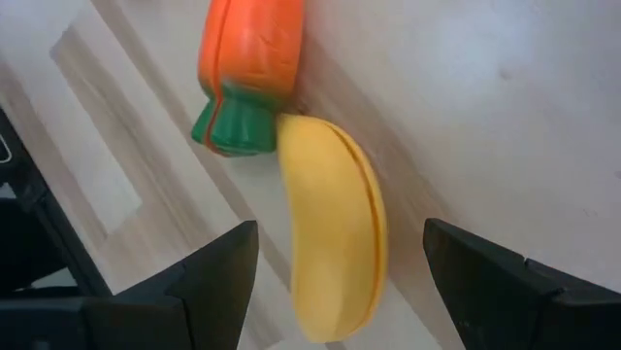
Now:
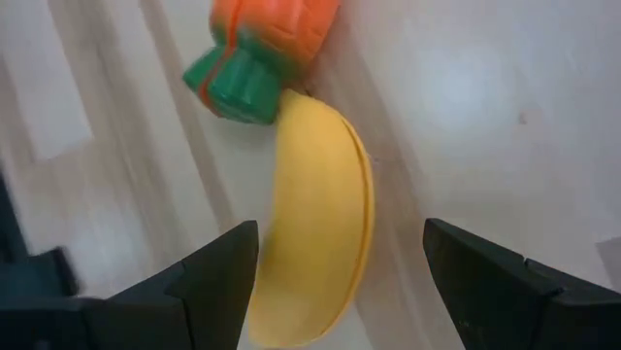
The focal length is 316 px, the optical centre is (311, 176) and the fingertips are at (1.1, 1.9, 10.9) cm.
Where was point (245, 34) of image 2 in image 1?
[228, 85]
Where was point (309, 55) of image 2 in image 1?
[287, 84]
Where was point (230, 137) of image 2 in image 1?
[247, 170]
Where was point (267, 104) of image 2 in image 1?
[263, 136]
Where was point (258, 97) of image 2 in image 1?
[254, 132]
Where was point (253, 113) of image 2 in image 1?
[255, 146]
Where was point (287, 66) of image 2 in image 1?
[271, 99]
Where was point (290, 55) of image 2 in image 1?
[270, 90]
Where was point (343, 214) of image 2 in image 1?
[353, 214]
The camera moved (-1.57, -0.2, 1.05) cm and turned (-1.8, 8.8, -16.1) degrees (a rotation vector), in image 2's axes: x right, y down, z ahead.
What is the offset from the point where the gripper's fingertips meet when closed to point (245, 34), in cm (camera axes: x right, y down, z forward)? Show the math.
In image 1: (228, 85)
Lens distortion: small
With the camera's turn undone = (228, 85) rotated by (1.8, -8.8, 16.1) degrees = (205, 42)
Parallax in x = 205 − 245 = -40 px
Pixels from centre = 205 − 311 = -106 px
Depth = (focal length × move right − pixels from centre × move ahead) / parallax = (316 × (-1.57) − (-106) × 1.05) / (-40) = (-496.12 − (-111.3)) / (-40) = -384.82 / (-40) = 9.6 cm
Right of the camera = (x − centre x) × depth / focal length = (245 − 311) × 9.6 / 316 = -2.0 cm
Down from the camera = (y − centre y) × depth / focal length = (34 − 176) × 9.6 / 316 = -4.3 cm
From the fingertips = (right, down, depth) − fingertips = (-2.0, -4.3, 9.6) − (1.1, 1.9, 10.9) = (-3.1, -6.2, -1.3) cm
If I closed now, would that point be between the fingertips? no
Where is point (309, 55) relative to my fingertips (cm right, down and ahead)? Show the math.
In image 1: (287, 84)
Lens distortion: small
With the camera's turn undone = (287, 84) rotated by (1.8, -8.8, 16.1) degrees = (266, 61)
Parallax in x = 266 − 309 = -43 px
Pixels from centre = 266 − 311 = -45 px
Depth = (focal length × move right − pixels from centre × move ahead) / parallax = (316 × (-1.57) − (-45) × 1.05) / (-43) = (-496.12 − (-47.25)) / (-43) = -448.87 / (-43) = 10.4 cm
Right of the camera = (x − centre x) × depth / focal length = (309 − 311) × 10.4 / 316 = -0.1 cm
Down from the camera = (y − centre y) × depth / focal length = (55 − 176) × 10.4 / 316 = -4.0 cm
From the fingertips = (right, down, depth) − fingertips = (-0.1, -4.0, 10.4) − (1.1, 1.9, 10.9) = (-1.2, -5.9, -0.5) cm
If I closed now, would that point be between the fingertips? no
